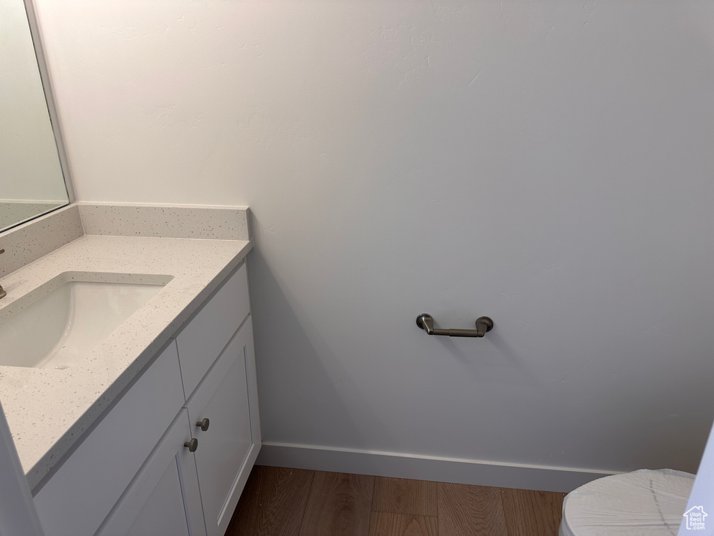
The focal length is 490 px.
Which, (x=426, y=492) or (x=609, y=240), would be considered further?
(x=426, y=492)

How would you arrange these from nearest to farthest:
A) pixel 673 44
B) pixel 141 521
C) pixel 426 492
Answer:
pixel 141 521, pixel 673 44, pixel 426 492

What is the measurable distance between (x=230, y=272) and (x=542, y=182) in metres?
0.86

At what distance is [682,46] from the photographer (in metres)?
1.14

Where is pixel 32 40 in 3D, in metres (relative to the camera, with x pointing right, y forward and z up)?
(-0.82, 1.25, 0.58)

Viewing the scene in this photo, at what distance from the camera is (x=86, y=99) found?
1.32m

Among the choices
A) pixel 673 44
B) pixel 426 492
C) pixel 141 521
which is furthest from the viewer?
pixel 426 492

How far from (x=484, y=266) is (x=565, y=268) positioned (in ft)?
0.72

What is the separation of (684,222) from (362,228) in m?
0.85

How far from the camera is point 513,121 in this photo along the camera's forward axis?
124cm

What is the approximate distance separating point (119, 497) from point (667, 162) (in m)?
1.42

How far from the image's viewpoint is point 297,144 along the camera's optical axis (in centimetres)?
131

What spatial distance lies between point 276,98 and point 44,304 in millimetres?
747

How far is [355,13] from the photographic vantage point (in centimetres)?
119

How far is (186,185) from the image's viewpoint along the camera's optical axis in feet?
4.56

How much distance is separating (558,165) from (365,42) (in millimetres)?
580

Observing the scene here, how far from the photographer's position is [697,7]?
1.11 meters

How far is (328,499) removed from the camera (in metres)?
1.63

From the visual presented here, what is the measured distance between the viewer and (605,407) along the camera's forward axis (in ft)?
5.01

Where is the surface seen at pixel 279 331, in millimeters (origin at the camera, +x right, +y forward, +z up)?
(-242, 1541, -198)

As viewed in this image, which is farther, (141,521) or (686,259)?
(686,259)

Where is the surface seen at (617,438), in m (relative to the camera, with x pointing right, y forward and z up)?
(0.83, 1.57, -0.54)
